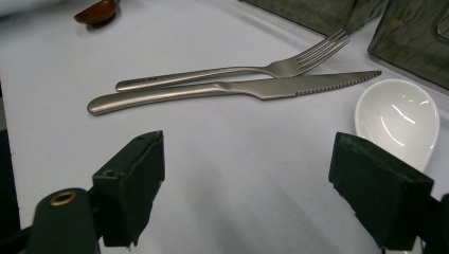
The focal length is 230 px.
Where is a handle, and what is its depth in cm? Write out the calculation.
Pixel: (108, 103)
Edge pixels: (87, 107), (225, 85)
Size in pixels = √((225 − 87)² + (107 − 85)²) = 140 px
Physical size ≈ 11.1 cm
Distance = focal length × physical size ÷ size in pixels = 230 × 11.1 ÷ 140 = 18.2 cm
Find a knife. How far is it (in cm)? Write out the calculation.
Pixel: (271, 88)
Edge pixels: (89, 104), (367, 79)
Size in pixels = √((367 − 89)² + (104 − 79)²) = 279 px
Physical size ≈ 21.8 cm
Distance = focal length × physical size ÷ size in pixels = 230 × 21.8 ÷ 279 = 18.0 cm
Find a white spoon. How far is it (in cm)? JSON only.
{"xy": [396, 109], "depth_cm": 13.5}
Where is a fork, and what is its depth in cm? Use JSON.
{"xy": [287, 68], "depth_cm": 18.6}
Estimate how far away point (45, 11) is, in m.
0.329
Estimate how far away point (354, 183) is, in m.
0.081
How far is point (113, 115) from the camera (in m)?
0.180
